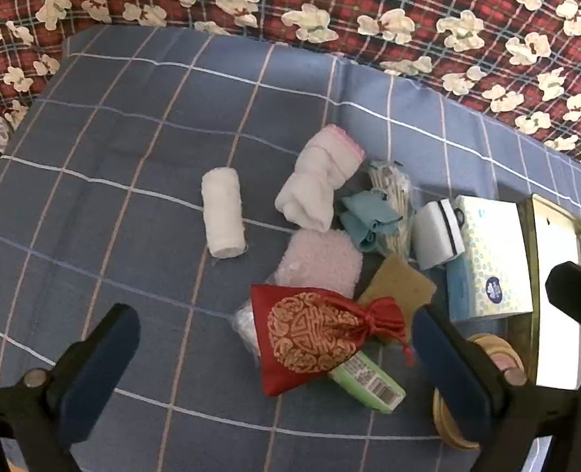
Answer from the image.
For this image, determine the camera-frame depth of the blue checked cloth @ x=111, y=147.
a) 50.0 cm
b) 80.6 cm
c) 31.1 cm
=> c
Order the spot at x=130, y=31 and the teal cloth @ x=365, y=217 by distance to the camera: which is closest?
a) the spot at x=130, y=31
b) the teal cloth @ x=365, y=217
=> b
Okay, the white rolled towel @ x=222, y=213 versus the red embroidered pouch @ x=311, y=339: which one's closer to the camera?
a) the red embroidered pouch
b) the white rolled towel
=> a
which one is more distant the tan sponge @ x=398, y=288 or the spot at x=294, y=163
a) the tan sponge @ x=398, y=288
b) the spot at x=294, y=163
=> b
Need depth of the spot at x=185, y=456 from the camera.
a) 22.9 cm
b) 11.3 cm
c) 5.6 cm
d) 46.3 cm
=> a
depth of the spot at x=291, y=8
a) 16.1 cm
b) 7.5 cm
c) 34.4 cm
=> c
